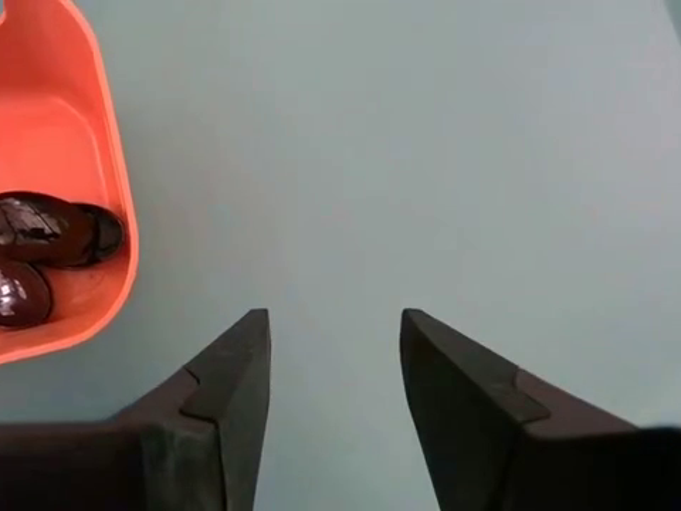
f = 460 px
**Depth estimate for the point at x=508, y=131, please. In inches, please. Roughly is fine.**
About 12 in from the camera.

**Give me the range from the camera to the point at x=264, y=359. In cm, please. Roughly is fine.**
The depth is 9 cm.

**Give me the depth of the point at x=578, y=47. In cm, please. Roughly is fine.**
The camera is 33 cm from the point at x=578, y=47.

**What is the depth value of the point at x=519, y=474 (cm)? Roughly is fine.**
Estimated at 7 cm.

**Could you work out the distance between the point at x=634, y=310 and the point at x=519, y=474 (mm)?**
Around 280 mm.

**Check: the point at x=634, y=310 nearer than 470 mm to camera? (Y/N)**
Y.

